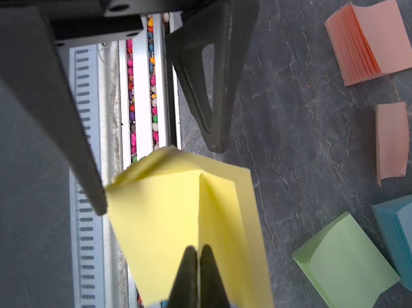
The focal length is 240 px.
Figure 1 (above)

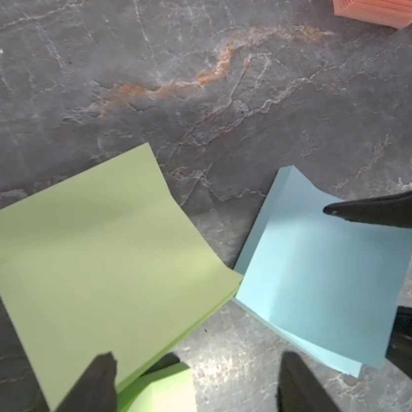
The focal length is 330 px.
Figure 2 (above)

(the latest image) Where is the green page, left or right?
Left
